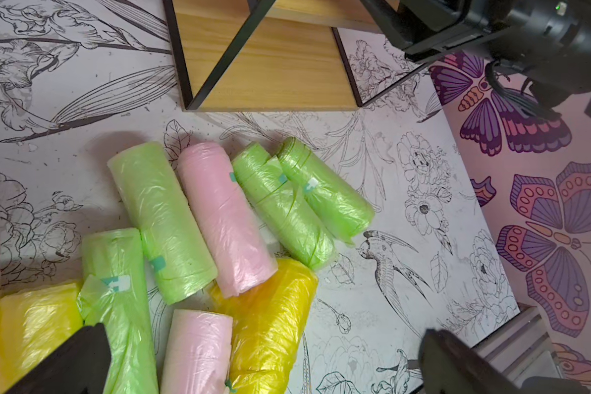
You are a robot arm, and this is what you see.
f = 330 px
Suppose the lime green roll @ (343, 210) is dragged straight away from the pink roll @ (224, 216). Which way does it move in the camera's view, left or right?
right

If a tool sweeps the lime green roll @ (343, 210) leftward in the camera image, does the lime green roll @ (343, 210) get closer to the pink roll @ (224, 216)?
yes

